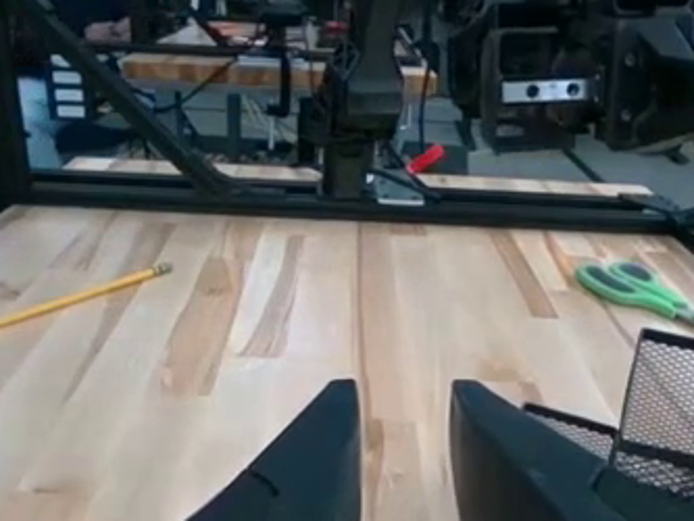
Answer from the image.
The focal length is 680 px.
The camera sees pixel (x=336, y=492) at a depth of 68 mm.
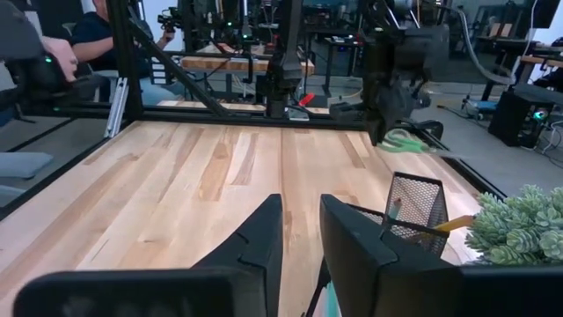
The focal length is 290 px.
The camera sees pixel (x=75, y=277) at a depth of 35 mm.
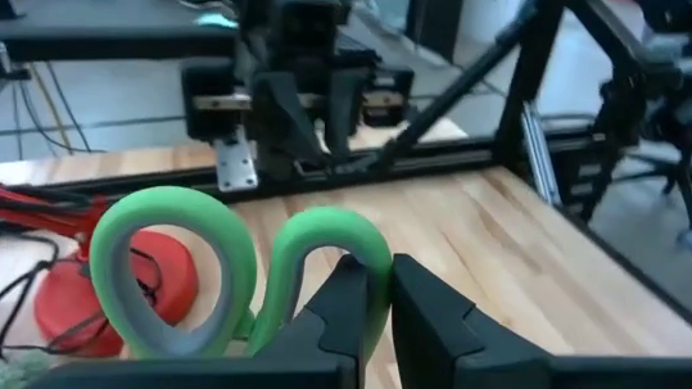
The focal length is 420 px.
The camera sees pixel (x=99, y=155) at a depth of 627 mm.
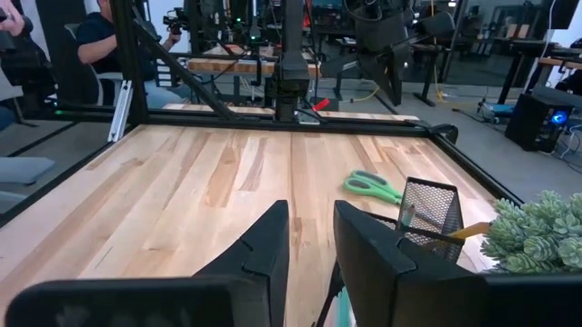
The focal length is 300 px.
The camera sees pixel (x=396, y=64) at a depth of 391 mm.
